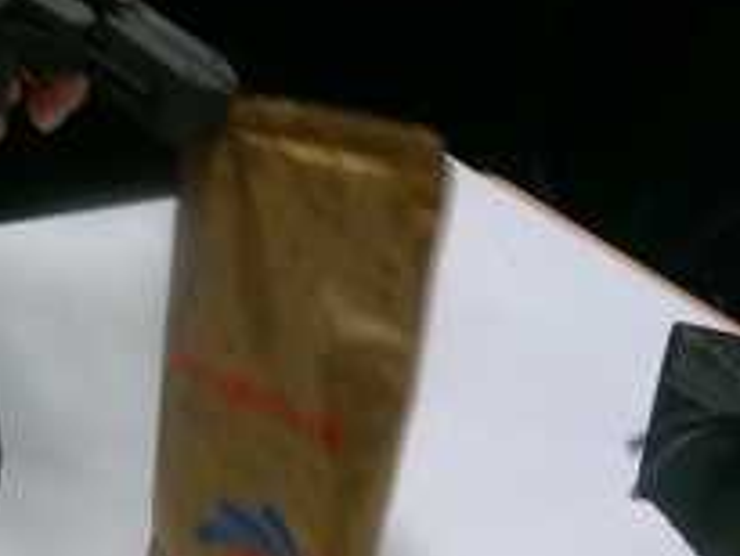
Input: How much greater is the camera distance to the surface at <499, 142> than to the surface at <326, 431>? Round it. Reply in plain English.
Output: The gap is 59 in.
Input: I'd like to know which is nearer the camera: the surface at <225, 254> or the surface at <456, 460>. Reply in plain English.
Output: Pretty sure it's the surface at <225, 254>.
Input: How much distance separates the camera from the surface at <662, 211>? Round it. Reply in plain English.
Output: It's about 67 in away.
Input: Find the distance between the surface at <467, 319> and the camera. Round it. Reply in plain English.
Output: It's 21 in away.
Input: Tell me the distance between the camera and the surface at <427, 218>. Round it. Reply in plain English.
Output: 8 in.
